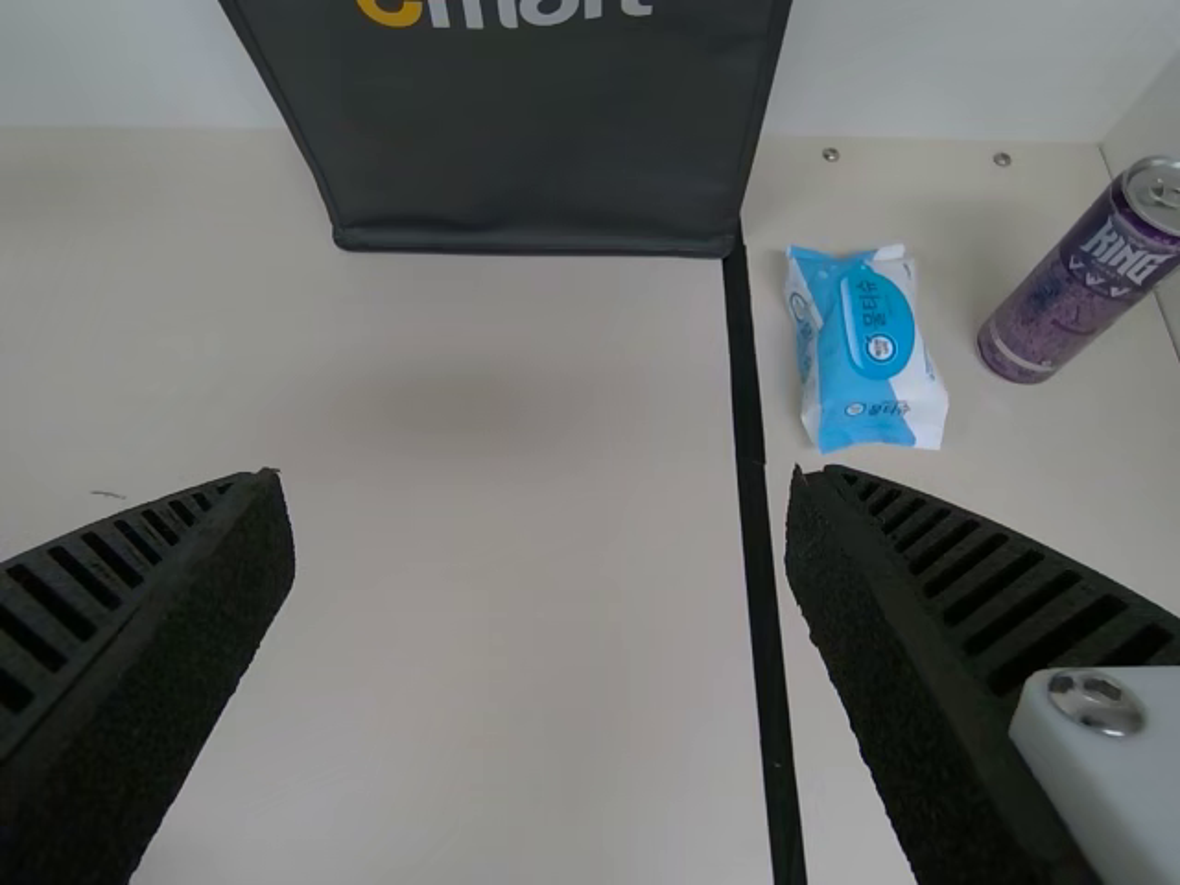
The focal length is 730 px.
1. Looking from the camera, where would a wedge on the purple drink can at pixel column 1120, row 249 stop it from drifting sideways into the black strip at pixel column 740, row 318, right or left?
Left.
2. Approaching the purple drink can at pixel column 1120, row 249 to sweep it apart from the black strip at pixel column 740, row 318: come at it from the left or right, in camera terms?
Left.
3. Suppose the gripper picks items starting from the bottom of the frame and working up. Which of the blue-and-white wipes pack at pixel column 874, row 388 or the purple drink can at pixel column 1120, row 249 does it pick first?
The blue-and-white wipes pack.
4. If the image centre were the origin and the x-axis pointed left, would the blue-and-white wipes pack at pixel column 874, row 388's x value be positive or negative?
Negative.
